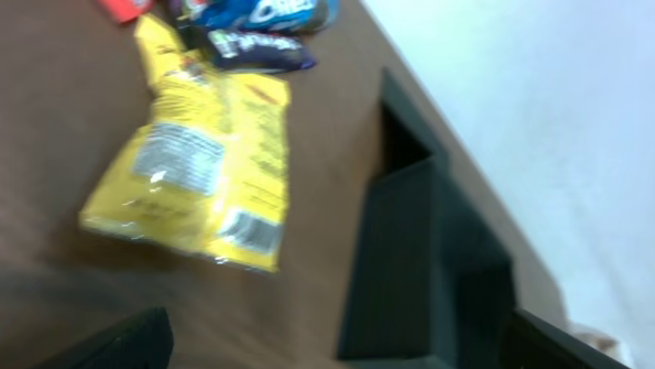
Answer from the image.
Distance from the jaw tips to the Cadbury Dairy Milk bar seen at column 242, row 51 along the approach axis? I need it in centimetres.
20.7cm
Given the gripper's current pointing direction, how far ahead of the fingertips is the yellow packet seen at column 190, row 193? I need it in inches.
3.6in
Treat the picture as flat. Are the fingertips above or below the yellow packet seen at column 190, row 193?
below
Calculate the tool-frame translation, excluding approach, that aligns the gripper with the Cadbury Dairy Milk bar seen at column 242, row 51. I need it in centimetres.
left 6.4cm, up 5.4cm
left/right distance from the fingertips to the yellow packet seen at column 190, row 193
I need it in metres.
left 0.071m
